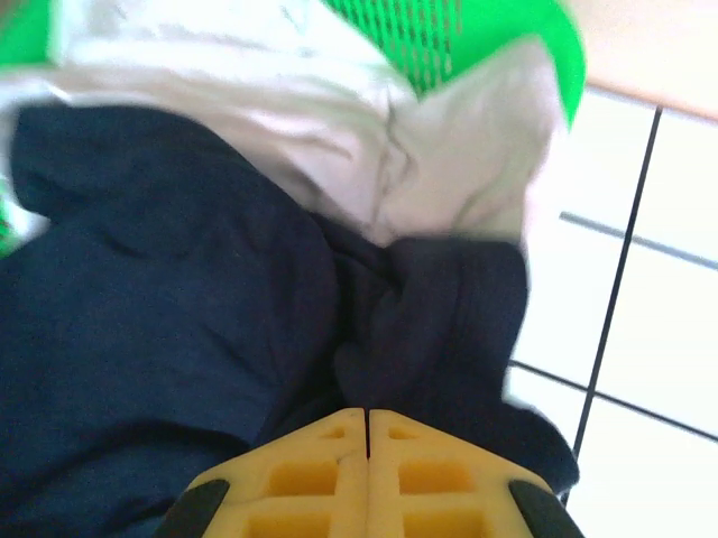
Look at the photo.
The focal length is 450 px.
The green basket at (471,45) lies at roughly 23 cm from the camera.
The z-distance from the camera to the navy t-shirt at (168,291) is 19 cm.
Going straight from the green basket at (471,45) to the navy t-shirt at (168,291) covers 20 cm.
